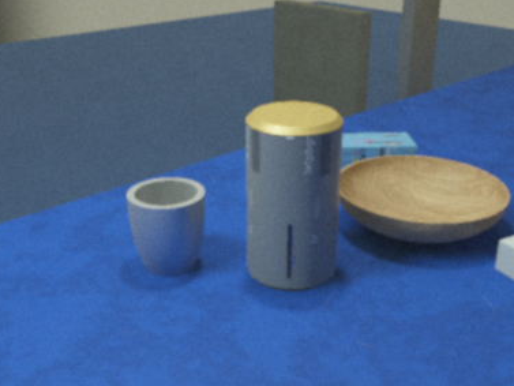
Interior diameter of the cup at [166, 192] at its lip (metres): 0.046
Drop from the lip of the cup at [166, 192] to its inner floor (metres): 0.055
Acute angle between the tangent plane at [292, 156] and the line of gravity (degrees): 0
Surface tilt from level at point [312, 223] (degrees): 90
